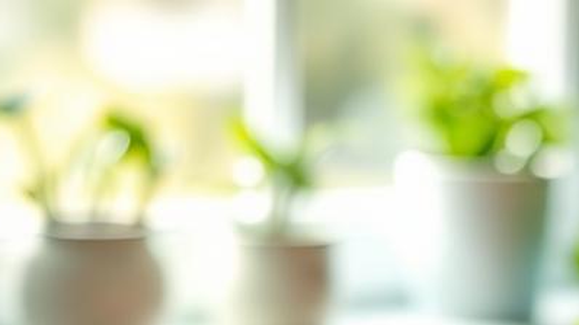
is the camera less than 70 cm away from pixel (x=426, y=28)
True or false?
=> False
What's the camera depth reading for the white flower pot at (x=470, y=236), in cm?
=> 163
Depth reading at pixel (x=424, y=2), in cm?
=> 166
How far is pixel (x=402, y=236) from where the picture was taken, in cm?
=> 169
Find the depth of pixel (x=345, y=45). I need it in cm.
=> 162
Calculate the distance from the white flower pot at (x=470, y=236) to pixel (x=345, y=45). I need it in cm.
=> 12
